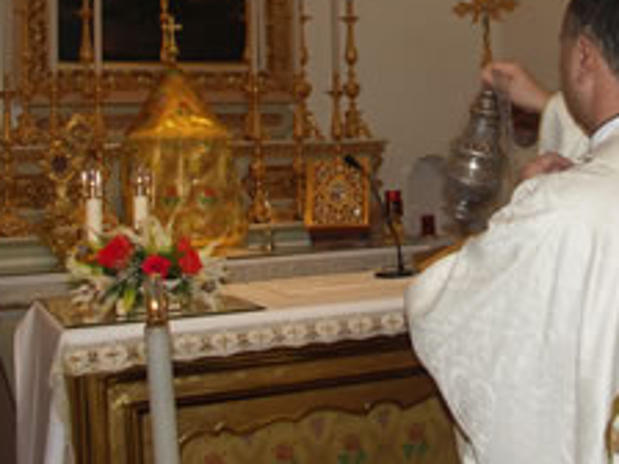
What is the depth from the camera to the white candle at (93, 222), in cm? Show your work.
Edge pixels: (93, 197), (93, 243)
True size across the line of sight ≈ 13.4 cm
Size in the image = 243 − 197 = 46 px
Focal length ≈ 1070 px
Distance from the camera = focal length × true size / size in the image = 1070 × 13.4 / 46 = 311.7 cm
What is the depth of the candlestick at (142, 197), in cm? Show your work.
Edge pixels: (141, 165), (141, 227)
True size across the line of sight ≈ 18.1 cm
Size in the image = 227 − 165 = 62 px
Distance from the camera = focal length × true size / size in the image = 1070 × 18.1 / 62 = 312.4 cm
